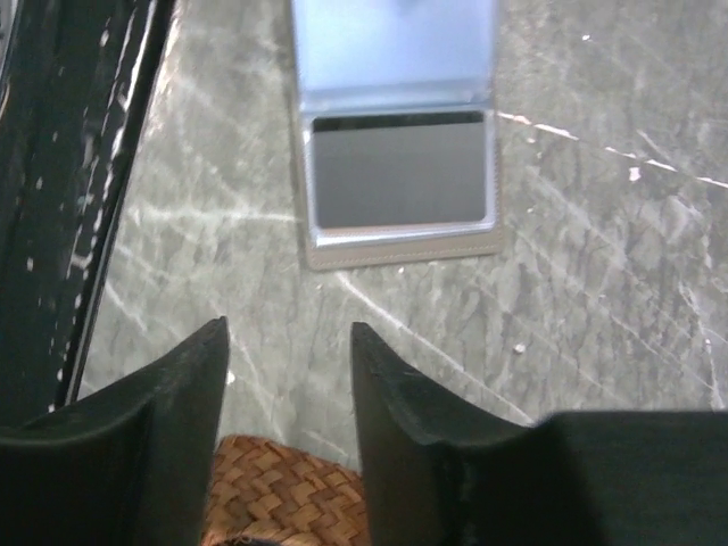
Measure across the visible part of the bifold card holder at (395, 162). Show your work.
Real span: about 10.2 cm
Edges: (295, 135), (494, 130)
Apparent span = sqrt((494 - 295)^2 + (135 - 130)^2) = 199 px
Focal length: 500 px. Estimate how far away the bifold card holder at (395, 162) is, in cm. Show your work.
Depth = focal length * real span / apparent span = 500 * 10.2 / 199 = 25.6 cm
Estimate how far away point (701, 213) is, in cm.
26.7
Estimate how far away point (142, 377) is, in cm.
9.8
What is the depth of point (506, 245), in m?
0.263
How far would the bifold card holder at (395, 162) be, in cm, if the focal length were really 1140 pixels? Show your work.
Depth = focal length * real span / apparent span = 1140 * 10.2 / 199 = 58.4 cm
